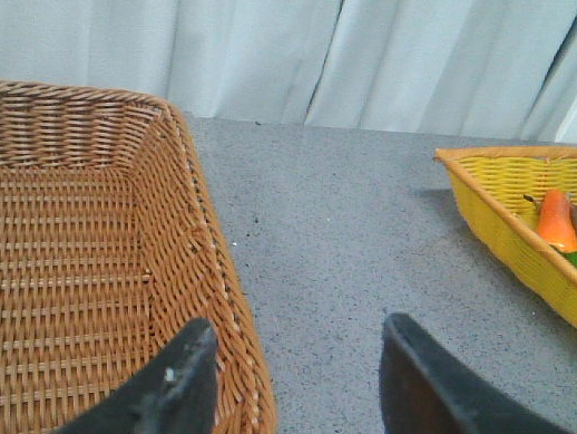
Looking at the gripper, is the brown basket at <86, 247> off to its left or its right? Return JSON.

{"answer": "left"}

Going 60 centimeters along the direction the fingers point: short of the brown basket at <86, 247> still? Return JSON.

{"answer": false}

